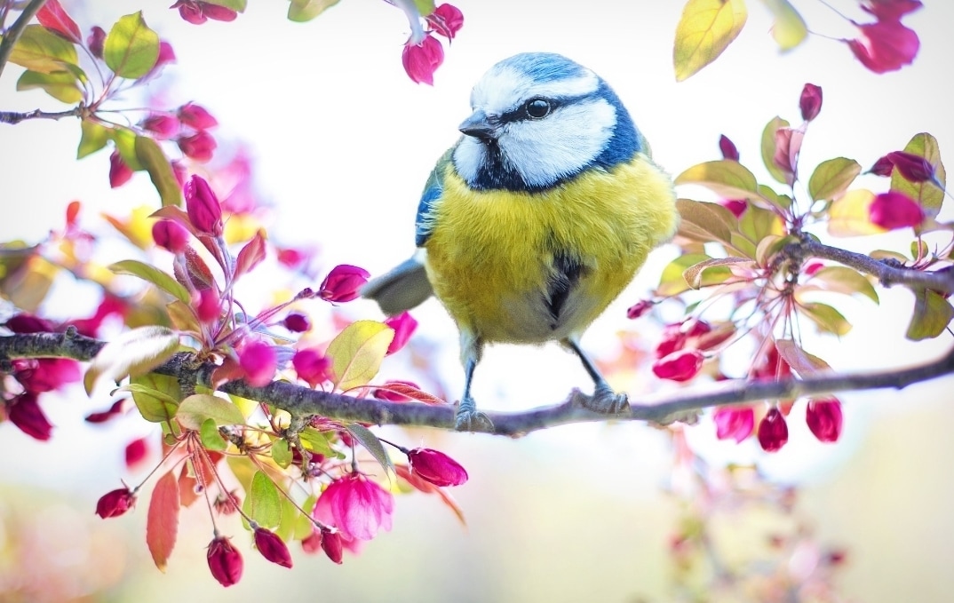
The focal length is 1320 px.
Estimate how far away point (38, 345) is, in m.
0.24
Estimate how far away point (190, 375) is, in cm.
23.2
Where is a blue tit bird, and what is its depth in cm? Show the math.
Location: (533, 216)
Edge pixels: (456, 424), (588, 69)
Span in pixels = √((588 - 456)² + (424 - 69)²) = 379 px
Physical span ≈ 8.0 cm
Depth = focal length · physical span / span in pixels = 1320 · 8.0 / 379 = 27.9 cm
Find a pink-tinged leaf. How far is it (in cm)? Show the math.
Location: (163, 519)
Edge pixels: (159, 569), (168, 472)
Span in pixels = √((168 - 159)² + (569 - 472)²) = 97 px
Physical span ≈ 1.8 cm
Depth = focal length · physical span / span in pixels = 1320 · 1.8 / 97 = 24.5 cm
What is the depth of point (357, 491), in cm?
23.3
